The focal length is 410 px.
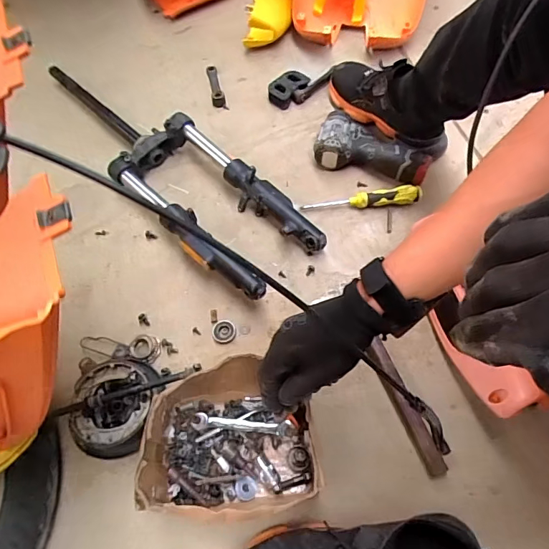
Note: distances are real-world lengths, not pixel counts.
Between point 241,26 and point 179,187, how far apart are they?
477 mm

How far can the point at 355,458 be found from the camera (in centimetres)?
54.1

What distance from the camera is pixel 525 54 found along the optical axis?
1.141 ft

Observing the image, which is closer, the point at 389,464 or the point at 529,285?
the point at 529,285

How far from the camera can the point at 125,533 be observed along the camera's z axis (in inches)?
19.61

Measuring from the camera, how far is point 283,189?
0.74 metres

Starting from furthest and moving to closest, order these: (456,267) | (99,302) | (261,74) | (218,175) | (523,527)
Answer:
(261,74)
(218,175)
(99,302)
(523,527)
(456,267)

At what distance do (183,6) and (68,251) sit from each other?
708mm

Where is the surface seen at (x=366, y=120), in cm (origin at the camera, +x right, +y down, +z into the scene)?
(17.9, -30.0, 80.1)

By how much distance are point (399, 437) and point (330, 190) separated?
0.42m

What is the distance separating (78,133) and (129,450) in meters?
0.64

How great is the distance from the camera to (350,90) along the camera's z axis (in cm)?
83.1

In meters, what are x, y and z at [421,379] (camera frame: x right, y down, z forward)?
(0.206, 0.148, 0.579)

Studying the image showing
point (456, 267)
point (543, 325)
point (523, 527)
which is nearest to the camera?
point (543, 325)

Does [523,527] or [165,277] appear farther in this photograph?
[165,277]

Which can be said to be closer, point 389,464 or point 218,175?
point 389,464

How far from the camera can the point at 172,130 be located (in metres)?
0.74

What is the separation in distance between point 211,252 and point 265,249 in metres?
0.11

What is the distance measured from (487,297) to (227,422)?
43.8 centimetres

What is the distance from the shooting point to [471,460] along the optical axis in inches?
20.74

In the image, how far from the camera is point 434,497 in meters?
0.51

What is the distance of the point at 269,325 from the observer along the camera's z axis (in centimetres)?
62.0

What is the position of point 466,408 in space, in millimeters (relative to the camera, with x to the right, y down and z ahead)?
(259, 180, 556)
